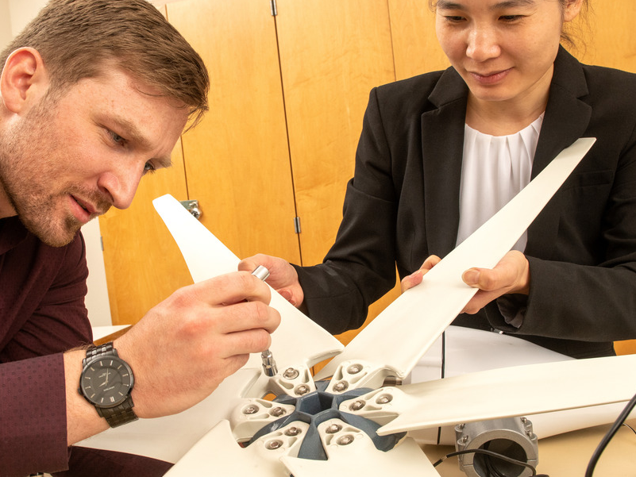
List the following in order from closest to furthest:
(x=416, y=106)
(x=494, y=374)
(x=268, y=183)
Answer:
(x=494, y=374) < (x=416, y=106) < (x=268, y=183)

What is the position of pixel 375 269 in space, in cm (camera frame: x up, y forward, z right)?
(-7, 153, 12)

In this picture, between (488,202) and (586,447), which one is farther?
(488,202)

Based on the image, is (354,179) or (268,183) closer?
(354,179)

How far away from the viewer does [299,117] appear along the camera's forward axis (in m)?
3.38

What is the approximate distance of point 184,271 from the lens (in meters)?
3.62

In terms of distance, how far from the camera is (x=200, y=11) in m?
3.47

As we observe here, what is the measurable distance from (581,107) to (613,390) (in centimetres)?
76

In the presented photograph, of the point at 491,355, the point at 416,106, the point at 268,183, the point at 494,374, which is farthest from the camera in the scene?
the point at 268,183

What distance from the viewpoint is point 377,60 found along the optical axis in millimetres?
3251

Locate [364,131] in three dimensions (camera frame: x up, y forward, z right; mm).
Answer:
(226, 1587, 97)

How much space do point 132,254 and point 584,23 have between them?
227 cm

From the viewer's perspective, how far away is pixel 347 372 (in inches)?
37.9

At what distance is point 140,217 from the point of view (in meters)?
3.63

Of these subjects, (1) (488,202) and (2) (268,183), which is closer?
(1) (488,202)

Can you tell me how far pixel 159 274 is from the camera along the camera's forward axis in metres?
3.64

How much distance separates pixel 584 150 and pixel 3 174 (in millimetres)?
882

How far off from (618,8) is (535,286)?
2.22 metres

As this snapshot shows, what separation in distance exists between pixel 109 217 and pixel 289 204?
3.04 ft

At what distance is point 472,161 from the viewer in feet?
4.79

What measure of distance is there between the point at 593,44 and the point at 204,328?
262 cm

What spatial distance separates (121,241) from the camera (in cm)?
367

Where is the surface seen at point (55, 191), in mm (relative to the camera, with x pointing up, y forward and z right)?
(67, 1056, -381)
